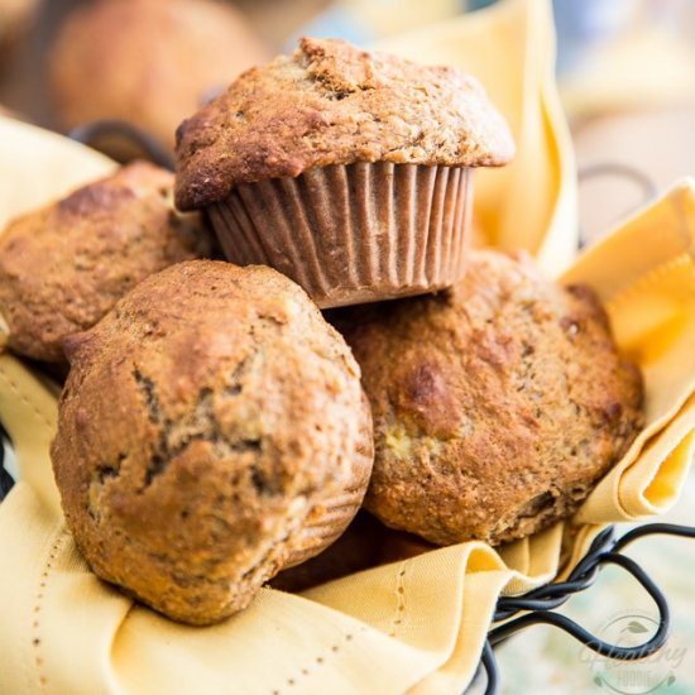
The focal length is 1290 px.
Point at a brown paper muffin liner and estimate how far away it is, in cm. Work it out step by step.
Position in the image: (353, 230)
Edges: (216, 230), (466, 228)
Apparent size = sqrt((466 - 216)^2 + (230 - 228)^2) = 250 px
Actual size: about 6.1 cm
Depth = focal length * actual size / apparent size = 1290 * 6.1 / 250 = 31.5 cm
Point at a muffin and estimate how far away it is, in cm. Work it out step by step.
Position in the image: (210, 437)
Edges: (162, 612), (255, 268)
Apparent size = sqrt((255 - 162)^2 + (612 - 268)^2) = 356 px
Actual size: about 7.9 cm
Depth = focal length * actual size / apparent size = 1290 * 7.9 / 356 = 28.6 cm
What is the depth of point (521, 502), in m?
0.324
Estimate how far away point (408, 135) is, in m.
0.301
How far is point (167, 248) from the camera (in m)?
0.349
